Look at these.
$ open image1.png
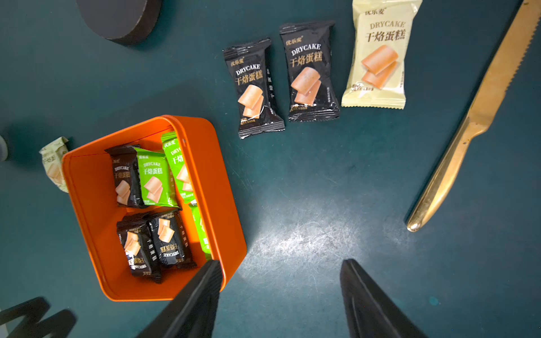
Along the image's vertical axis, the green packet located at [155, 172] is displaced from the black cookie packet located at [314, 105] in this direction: down.
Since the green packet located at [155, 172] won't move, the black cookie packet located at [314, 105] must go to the left in the image to meet it.
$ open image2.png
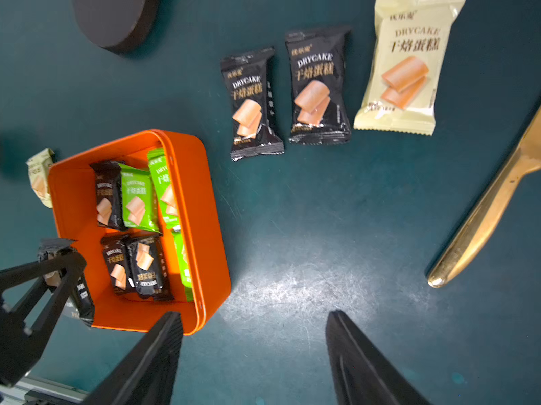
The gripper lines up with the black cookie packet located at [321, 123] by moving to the right.
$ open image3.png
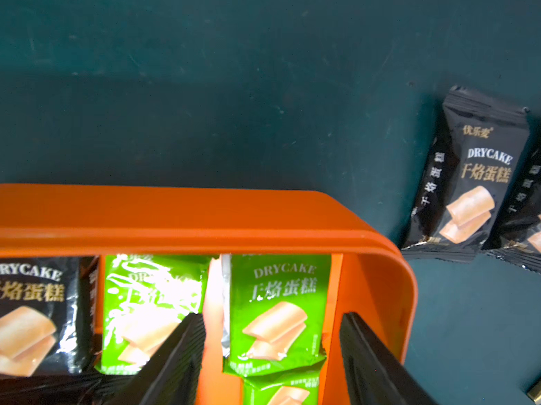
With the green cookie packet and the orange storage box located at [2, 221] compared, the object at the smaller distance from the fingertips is the green cookie packet.
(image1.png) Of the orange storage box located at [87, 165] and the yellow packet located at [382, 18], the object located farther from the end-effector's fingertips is the orange storage box.
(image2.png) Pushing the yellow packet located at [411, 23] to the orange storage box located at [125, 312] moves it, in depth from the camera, farther
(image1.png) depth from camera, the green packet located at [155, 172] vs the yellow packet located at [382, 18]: farther
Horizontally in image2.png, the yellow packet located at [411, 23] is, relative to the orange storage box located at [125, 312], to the right.
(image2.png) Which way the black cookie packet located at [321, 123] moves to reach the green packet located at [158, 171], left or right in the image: left.
